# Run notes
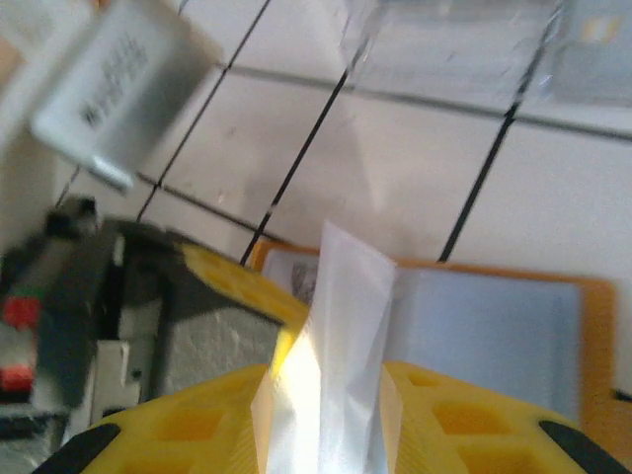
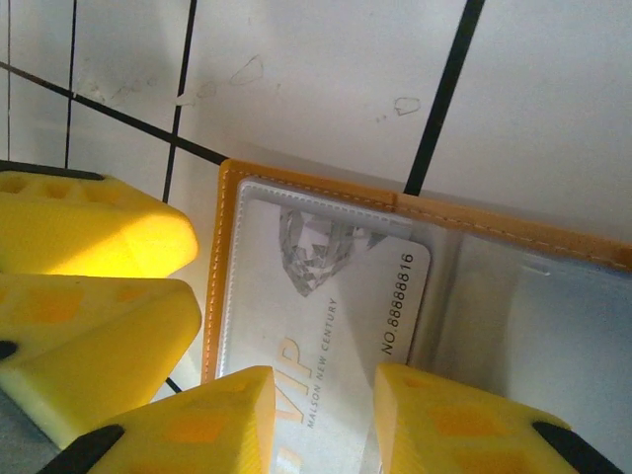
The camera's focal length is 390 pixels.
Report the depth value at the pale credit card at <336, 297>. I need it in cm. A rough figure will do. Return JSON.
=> {"result_cm": 10}
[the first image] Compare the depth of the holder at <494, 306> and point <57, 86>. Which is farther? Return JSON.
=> {"result": "holder at <494, 306>"}
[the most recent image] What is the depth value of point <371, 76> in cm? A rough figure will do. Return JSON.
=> {"result_cm": 10}
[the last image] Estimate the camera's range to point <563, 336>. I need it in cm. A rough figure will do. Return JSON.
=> {"result_cm": 7}
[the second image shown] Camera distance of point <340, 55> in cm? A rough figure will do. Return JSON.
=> {"result_cm": 10}
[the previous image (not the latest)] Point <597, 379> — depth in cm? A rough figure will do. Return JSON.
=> {"result_cm": 13}
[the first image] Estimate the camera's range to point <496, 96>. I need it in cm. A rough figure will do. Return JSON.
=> {"result_cm": 19}
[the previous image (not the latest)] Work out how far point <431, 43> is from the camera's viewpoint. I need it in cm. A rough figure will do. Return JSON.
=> {"result_cm": 22}
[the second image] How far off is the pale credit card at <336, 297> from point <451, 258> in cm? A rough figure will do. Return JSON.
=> {"result_cm": 3}
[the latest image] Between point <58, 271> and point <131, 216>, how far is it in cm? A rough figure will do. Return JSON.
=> {"result_cm": 3}
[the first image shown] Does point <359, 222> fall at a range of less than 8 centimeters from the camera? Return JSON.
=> {"result": false}
